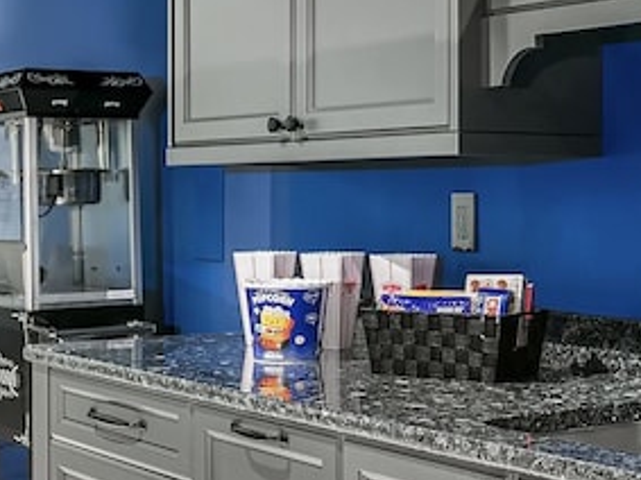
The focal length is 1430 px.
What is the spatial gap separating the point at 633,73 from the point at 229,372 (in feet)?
3.19

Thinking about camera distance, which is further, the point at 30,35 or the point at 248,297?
the point at 30,35

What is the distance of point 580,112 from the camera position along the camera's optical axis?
2732mm

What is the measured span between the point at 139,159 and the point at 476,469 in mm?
2423

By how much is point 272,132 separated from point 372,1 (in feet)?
1.37

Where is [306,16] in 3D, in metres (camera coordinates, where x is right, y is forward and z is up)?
(-0.03, 2.94, 0.46)

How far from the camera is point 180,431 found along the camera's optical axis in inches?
110

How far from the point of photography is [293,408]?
7.91 feet

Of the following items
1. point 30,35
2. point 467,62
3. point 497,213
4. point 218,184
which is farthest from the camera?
point 30,35

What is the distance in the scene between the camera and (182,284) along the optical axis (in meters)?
4.18

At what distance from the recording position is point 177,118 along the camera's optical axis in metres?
3.40

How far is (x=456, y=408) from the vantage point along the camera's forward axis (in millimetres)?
2286

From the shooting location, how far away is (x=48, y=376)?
3.31m

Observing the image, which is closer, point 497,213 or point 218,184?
point 497,213

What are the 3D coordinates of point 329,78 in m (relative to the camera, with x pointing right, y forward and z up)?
(0.02, 2.89, 0.33)

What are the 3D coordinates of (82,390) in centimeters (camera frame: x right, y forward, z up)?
(-51, 315, -33)

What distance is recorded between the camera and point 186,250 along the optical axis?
4159mm

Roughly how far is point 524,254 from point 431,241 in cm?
32

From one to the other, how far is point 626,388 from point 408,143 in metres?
0.61

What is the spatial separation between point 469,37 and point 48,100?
176cm

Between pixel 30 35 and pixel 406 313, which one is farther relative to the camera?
pixel 30 35

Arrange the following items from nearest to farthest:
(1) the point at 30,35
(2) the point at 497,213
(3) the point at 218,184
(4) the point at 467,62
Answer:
(4) the point at 467,62 → (2) the point at 497,213 → (3) the point at 218,184 → (1) the point at 30,35

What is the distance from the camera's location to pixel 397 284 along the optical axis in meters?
3.13
